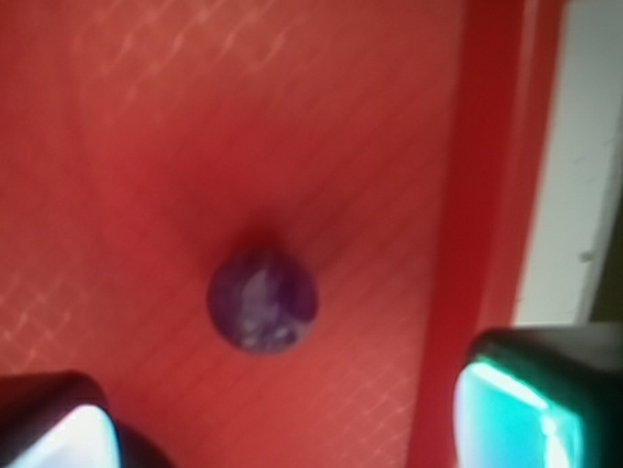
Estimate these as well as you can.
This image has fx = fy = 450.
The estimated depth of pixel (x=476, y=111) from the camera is 11.8 cm.
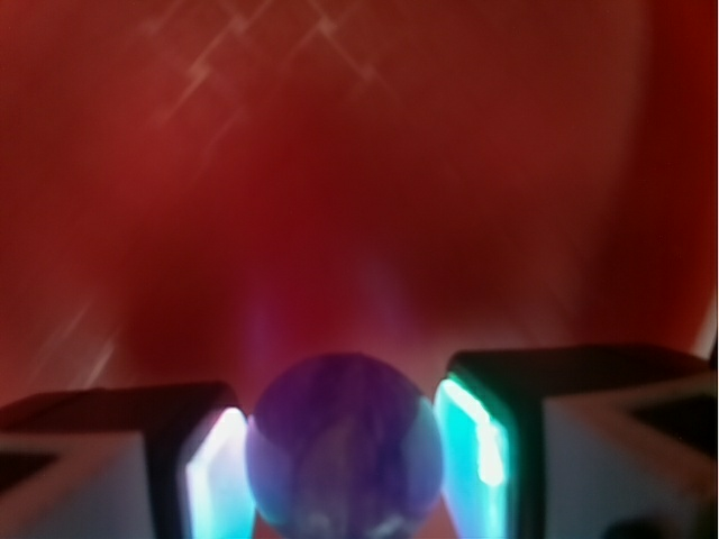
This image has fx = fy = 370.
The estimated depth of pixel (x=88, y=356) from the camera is 8.6 cm.
